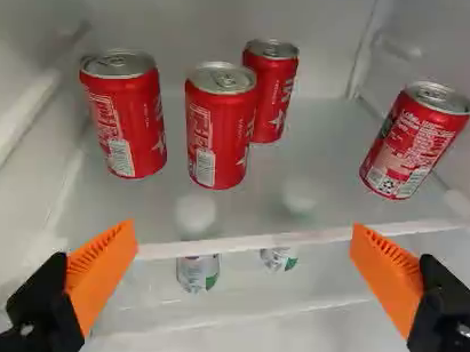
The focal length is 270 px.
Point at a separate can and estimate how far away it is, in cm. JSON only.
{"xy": [221, 94], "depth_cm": 19.3}
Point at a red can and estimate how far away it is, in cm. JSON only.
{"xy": [427, 116], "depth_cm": 21.5}
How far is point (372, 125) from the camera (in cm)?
39.0
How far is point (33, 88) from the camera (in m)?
0.21
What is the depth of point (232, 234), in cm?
23.5
